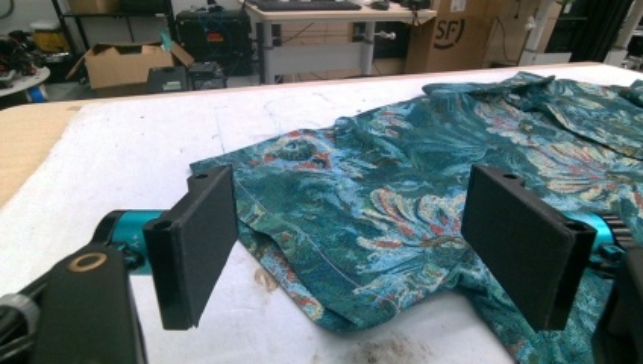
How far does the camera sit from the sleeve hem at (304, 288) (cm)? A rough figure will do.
Approximately 16 centimetres.
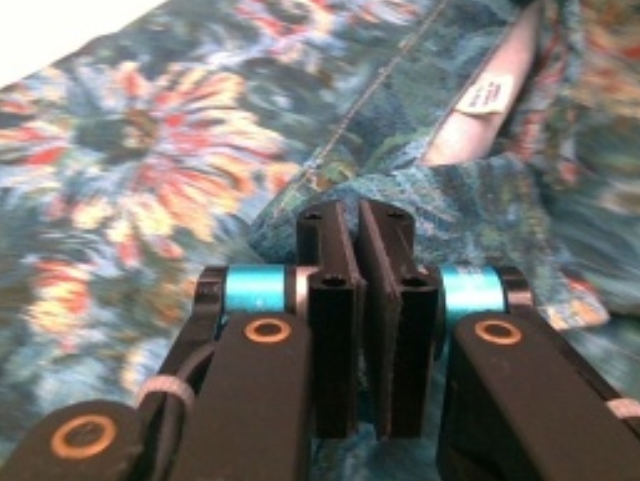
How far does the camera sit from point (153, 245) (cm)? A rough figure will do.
Approximately 19 centimetres.
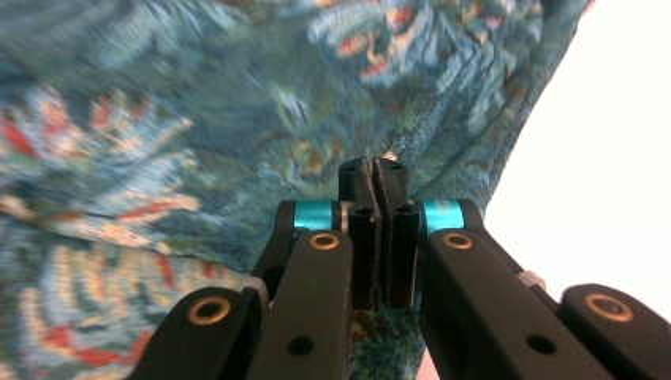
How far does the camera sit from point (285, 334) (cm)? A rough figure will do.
Approximately 5 centimetres.
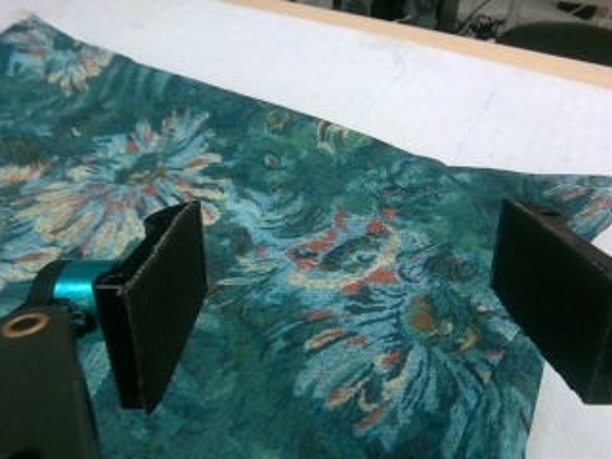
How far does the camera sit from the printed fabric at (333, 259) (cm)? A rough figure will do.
Approximately 20 centimetres.
